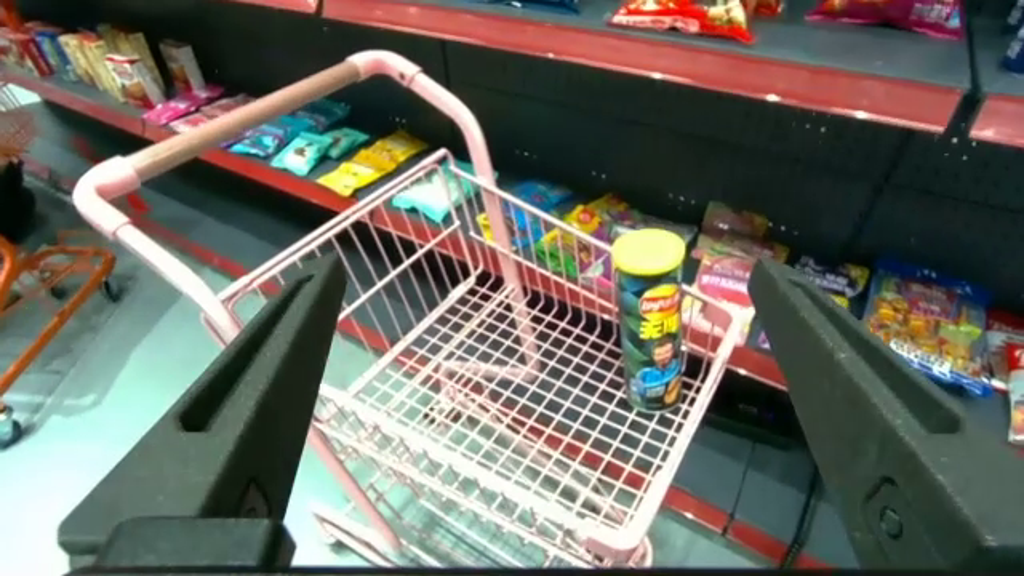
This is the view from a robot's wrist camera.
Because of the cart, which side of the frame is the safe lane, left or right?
right
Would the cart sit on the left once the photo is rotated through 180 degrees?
no
